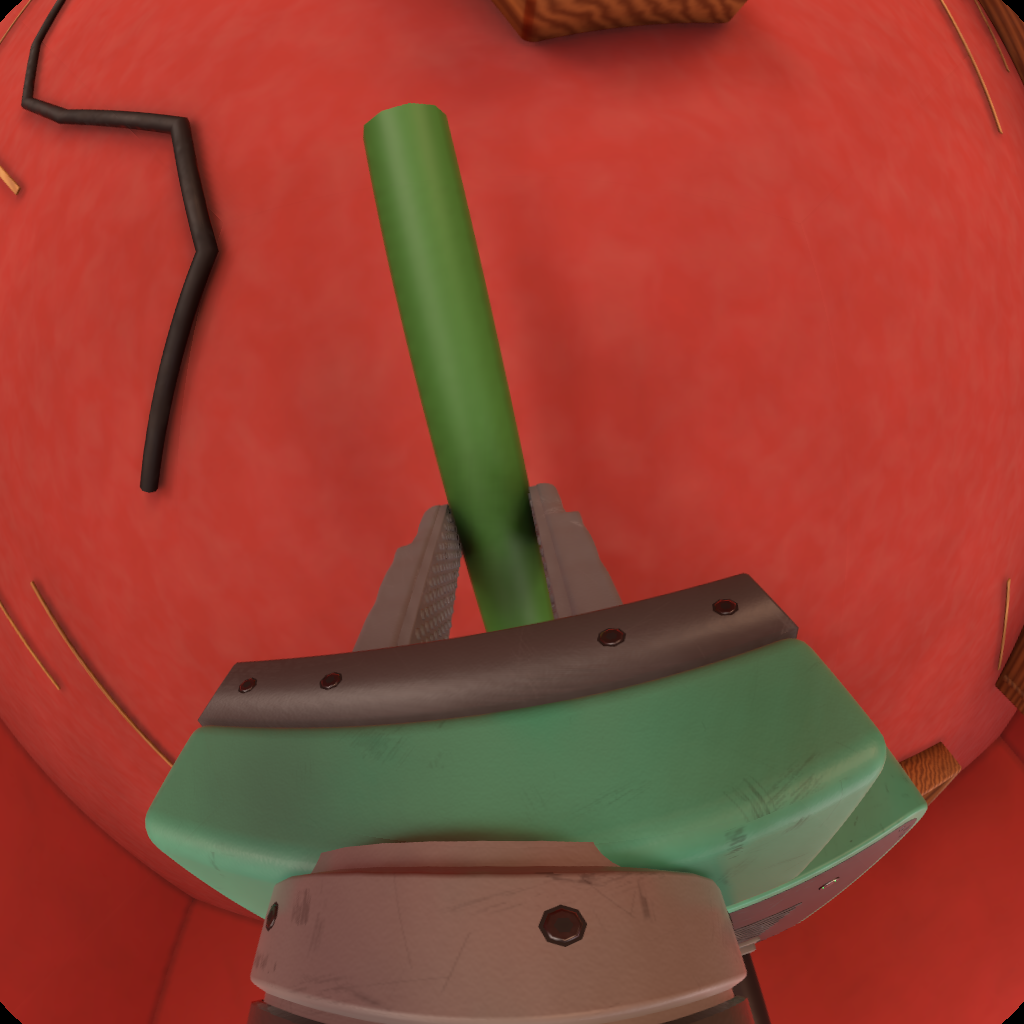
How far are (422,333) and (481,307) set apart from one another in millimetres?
24

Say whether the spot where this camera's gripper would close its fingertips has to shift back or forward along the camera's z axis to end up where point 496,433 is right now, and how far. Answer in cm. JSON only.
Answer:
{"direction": "back", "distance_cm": 2.6}

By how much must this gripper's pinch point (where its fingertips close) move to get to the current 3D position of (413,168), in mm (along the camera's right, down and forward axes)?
(-28, -129, -68)

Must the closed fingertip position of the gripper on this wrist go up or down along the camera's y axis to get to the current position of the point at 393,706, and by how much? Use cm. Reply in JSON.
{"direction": "down", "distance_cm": 2.7}

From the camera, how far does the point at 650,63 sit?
19.3 cm

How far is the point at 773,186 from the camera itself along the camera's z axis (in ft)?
0.76

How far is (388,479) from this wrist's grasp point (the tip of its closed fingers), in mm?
162

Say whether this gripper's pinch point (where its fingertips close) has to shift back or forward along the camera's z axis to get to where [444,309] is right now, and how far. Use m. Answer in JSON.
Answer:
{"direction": "back", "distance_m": 0.047}

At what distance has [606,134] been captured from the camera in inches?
8.81

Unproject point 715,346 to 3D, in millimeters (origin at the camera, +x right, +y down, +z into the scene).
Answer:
(157, -128, 287)

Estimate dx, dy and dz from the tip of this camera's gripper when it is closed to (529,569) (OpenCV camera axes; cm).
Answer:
(1.5, 2.1, -0.3)

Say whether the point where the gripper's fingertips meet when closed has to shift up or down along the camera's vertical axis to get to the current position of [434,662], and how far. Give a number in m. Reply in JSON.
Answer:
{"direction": "down", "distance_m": 0.023}

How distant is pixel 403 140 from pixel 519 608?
19.9 centimetres

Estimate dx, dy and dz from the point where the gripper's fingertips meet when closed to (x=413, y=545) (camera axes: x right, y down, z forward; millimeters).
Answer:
(-26, 8, -40)

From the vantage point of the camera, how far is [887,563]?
0.37m

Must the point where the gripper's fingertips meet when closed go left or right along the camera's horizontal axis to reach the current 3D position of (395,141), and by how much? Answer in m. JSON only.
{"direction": "left", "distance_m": 0.035}

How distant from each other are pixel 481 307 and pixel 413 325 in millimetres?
26

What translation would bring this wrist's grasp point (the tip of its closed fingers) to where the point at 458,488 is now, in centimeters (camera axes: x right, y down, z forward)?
(-1.3, -1.3, -1.8)

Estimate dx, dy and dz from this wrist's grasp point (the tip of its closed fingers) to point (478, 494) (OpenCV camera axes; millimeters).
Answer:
(-5, -10, -20)

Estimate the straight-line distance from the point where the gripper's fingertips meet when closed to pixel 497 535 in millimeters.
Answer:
15
